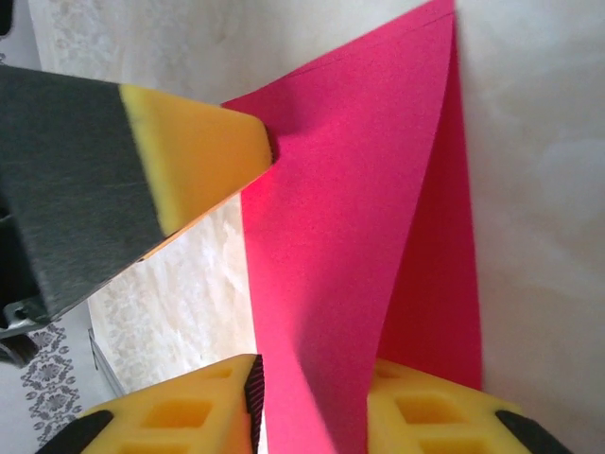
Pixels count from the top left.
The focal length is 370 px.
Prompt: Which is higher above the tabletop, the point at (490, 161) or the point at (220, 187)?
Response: the point at (220, 187)

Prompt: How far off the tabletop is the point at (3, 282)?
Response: approximately 3.2 in

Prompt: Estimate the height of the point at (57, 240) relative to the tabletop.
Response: approximately 2.8 in

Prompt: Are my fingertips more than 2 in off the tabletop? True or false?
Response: false

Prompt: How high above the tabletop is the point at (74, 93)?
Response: approximately 2.5 in

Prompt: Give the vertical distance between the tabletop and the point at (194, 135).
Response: approximately 1.6 in

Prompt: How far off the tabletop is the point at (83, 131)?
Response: approximately 2.4 in

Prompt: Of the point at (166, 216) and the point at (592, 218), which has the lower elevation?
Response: the point at (592, 218)

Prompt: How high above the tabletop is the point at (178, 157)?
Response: approximately 1.8 in

